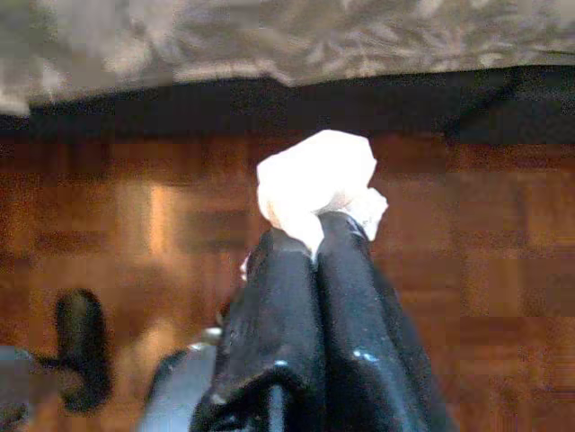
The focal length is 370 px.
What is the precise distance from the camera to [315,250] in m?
0.076

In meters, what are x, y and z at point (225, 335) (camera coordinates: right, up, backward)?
(-0.010, -0.021, -0.063)

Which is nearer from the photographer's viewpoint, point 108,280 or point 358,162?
point 358,162

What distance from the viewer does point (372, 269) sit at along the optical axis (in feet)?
0.234

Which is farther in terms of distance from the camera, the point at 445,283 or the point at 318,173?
the point at 445,283

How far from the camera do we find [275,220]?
0.084m

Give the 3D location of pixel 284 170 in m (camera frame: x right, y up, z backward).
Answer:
(0.000, 0.011, -0.094)

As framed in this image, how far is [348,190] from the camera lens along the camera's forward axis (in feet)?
0.319

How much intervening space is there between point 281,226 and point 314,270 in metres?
0.014

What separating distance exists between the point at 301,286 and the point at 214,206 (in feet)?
2.129

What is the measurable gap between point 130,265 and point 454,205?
25.68 inches

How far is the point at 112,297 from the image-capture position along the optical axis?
67.7 centimetres

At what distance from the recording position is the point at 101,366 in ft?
2.102

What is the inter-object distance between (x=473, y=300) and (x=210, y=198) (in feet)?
1.826

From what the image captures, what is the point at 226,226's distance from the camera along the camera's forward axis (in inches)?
27.21

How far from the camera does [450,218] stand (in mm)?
733

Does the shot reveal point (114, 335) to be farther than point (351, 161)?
Yes
